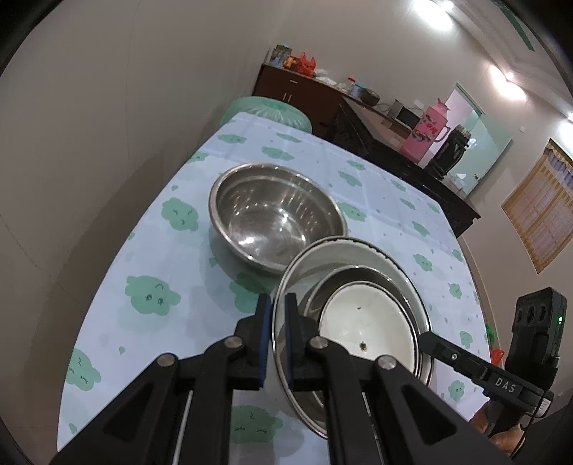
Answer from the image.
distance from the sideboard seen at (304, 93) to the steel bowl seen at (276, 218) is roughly 252.5 cm
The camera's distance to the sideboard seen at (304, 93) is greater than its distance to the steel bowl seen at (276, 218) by 179.9 cm.
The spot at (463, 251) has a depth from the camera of 240.1 cm.
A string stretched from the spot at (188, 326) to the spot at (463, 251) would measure 356.8 cm.
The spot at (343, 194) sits 44.3 cm from the camera.
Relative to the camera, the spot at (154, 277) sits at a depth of 21.5 cm.
